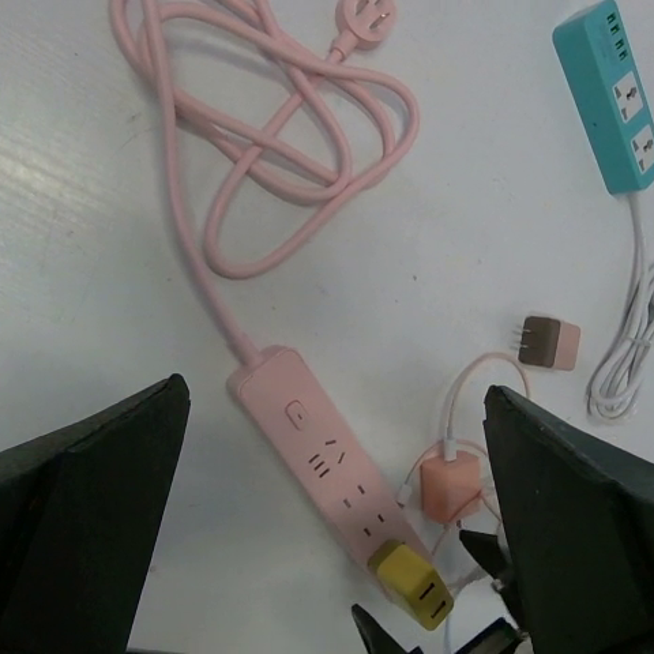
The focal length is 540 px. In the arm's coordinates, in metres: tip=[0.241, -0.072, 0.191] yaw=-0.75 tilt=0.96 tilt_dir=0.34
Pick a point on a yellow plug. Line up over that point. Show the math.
Yellow plug: at (410, 579)
Where the gripper would land: (169, 342)
Error right in the picture: about 0.125 m
Error up in the picture: about -0.145 m
Picture right, in the arm's axes = (cos(yaw), sin(yaw)) = (cos(-0.75), sin(-0.75)) = (0.732, -0.682)
Picture up, in the arm's axes = (-sin(yaw), cos(yaw)) = (0.682, 0.732)
Move = error right * picture right + error up * picture up = 0.125 * (0.732, -0.682) + (-0.145) * (0.682, 0.732) = (-0.007, -0.191) m
New position = tip + move = (0.241, -0.072) + (-0.007, -0.191) = (0.234, -0.263) m
Length of the move = sqrt((-0.007)^2 + (-0.191)^2) = 0.191 m
Lined up before moving (within 0.02 m)? 0.191 >= 0.02, so no
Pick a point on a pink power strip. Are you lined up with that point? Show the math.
Pink power strip: at (278, 391)
Where the gripper would land: (169, 342)
Error right in the picture: about 0.054 m
Error up in the picture: about -0.027 m
Picture right, in the arm's axes = (cos(yaw), sin(yaw)) = (cos(-0.75), sin(-0.75)) = (0.732, -0.682)
Picture up, in the arm's axes = (-sin(yaw), cos(yaw)) = (0.682, 0.732)
Move = error right * picture right + error up * picture up = 0.054 * (0.732, -0.682) + (-0.027) * (0.682, 0.732) = (0.021, -0.057) m
New position = tip + move = (0.241, -0.072) + (0.021, -0.057) = (0.262, -0.129) m
Length of the move = sqrt(0.021^2 + (-0.057)^2) = 0.061 m
Lined up (within 0.02 m)? 0.061 >= 0.02, so no
